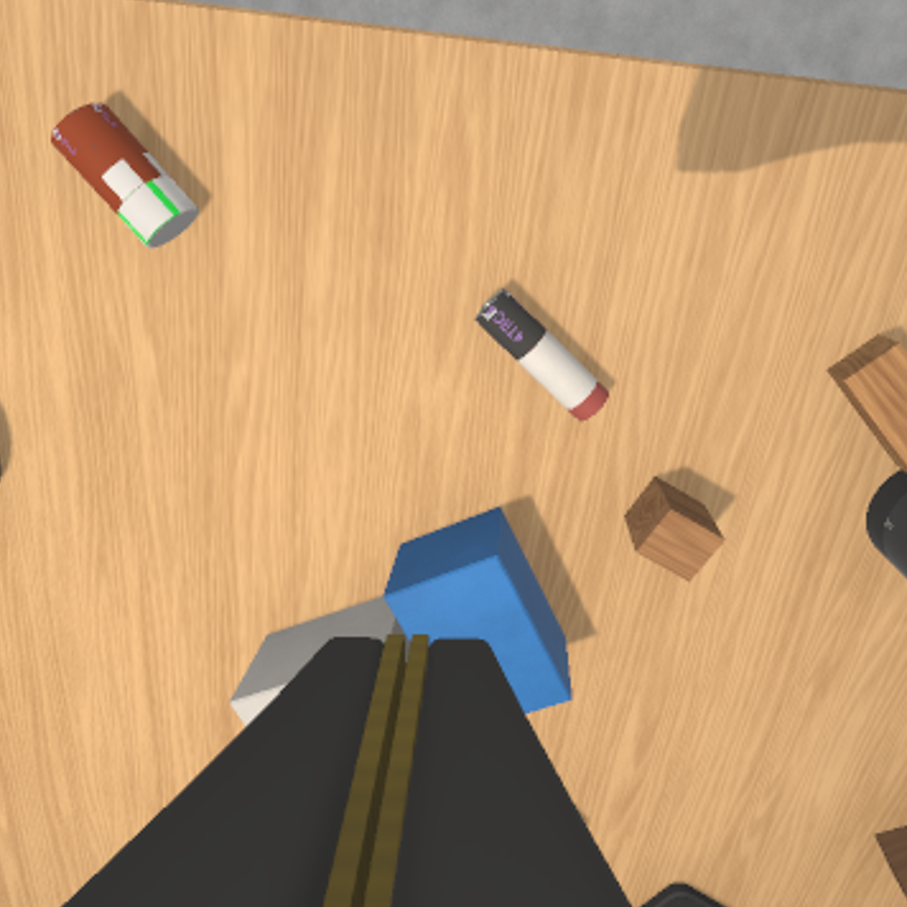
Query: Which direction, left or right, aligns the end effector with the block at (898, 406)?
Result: right
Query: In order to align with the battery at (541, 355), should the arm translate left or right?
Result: right
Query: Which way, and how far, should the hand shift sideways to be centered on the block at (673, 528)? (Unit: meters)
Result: 0.089 meters right
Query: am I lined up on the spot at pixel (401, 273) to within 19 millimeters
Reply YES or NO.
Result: NO
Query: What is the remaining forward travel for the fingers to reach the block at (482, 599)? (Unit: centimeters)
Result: about 16.6 centimeters
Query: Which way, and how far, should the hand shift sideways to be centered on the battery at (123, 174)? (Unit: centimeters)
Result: 13.2 centimeters left
